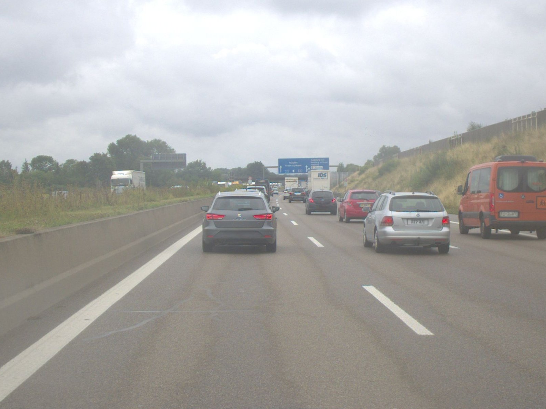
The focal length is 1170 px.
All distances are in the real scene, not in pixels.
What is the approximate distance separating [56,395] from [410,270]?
555 inches

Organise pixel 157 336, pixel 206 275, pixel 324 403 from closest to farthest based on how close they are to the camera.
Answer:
1. pixel 324 403
2. pixel 157 336
3. pixel 206 275

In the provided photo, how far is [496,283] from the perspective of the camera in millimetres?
19336

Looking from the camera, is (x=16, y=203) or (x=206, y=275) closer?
(x=206, y=275)

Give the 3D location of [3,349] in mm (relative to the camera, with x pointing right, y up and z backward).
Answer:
(-2517, -1348, -10888)

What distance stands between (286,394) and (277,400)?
10.7 inches

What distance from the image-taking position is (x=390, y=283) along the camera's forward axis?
19.2m

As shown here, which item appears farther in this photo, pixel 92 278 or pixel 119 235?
pixel 119 235

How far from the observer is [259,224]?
25258mm

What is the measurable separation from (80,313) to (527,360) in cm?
577

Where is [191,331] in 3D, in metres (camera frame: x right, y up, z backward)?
(-0.86, -1.34, -12.46)

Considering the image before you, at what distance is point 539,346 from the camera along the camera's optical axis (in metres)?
11.6

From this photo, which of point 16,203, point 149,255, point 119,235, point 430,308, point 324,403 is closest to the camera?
point 324,403

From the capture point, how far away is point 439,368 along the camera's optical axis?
10130mm

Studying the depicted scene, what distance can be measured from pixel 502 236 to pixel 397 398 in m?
26.8

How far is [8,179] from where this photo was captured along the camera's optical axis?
24037 millimetres

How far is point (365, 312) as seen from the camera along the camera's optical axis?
47.8 ft

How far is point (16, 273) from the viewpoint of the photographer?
489 inches

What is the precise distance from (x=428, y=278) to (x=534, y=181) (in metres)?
14.6

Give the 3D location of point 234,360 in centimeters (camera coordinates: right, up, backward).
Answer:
(-34, -137, -1037)

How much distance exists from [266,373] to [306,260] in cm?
1537

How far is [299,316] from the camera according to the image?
14.0 metres

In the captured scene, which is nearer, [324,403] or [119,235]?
[324,403]
